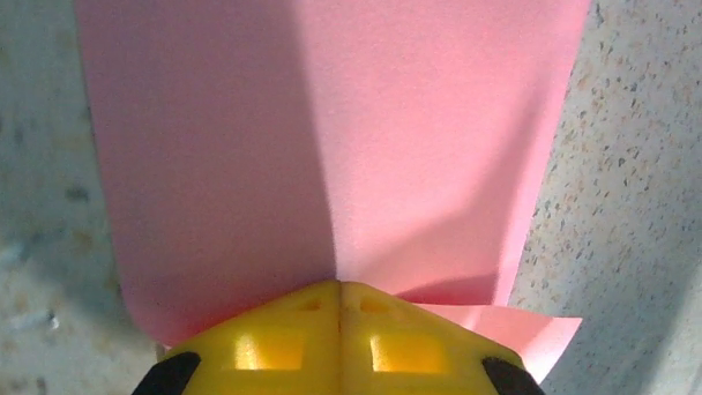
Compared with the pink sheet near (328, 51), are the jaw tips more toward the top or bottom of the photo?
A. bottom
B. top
A. bottom
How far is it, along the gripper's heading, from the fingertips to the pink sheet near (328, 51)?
6 mm
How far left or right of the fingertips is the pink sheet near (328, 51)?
Left: 2 mm
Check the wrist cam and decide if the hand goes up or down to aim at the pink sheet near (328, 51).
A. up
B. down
A. up
